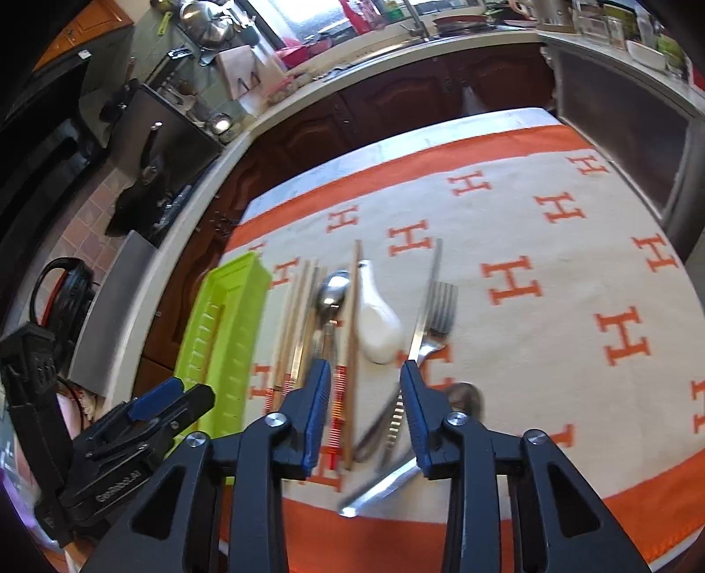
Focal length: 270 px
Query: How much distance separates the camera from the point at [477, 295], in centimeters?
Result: About 22.3cm
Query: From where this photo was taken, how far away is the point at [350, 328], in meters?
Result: About 0.257m
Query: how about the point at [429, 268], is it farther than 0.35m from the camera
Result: No
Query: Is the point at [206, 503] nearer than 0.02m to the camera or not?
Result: No
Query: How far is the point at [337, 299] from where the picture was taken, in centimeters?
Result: About 28.0cm
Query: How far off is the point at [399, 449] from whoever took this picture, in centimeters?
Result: About 18.7cm
